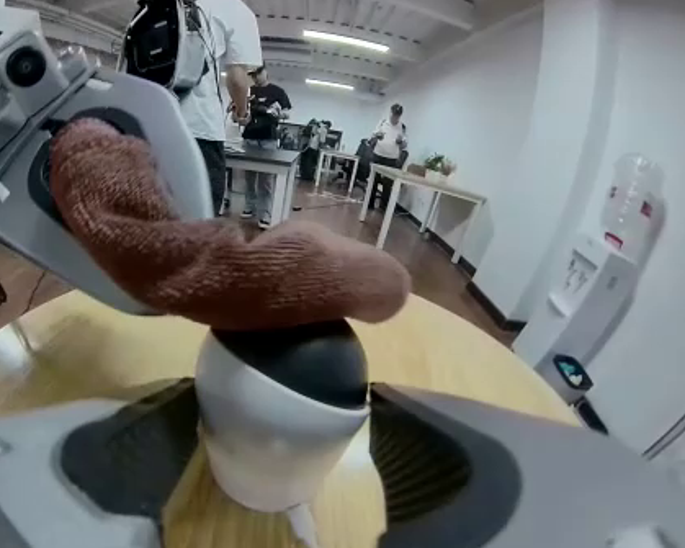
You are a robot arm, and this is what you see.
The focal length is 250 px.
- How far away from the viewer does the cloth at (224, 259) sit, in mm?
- about 59 mm
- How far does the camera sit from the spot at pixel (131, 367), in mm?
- about 139 mm
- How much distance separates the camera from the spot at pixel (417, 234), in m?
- about 3.165 m
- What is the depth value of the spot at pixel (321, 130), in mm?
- about 4841 mm
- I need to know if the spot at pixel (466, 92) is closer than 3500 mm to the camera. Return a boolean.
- true
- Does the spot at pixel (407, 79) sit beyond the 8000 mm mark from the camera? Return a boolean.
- false
